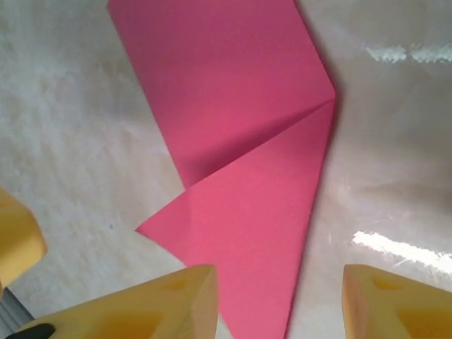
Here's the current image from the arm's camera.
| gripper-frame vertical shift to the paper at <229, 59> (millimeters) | up by 33 |
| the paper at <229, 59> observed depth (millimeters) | 148 |
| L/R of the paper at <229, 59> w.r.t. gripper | left |
